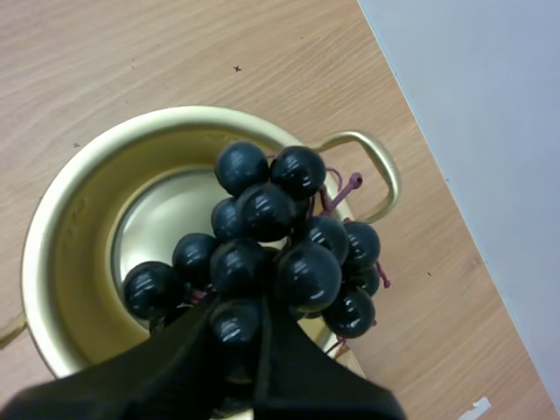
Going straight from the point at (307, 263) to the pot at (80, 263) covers 14 cm.
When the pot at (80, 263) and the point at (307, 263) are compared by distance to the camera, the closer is the point at (307, 263).
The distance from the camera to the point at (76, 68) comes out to 22 cm.
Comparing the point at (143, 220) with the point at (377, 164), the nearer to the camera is the point at (377, 164).
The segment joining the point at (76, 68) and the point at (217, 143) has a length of 12 cm.
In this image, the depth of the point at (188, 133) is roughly 18 cm.
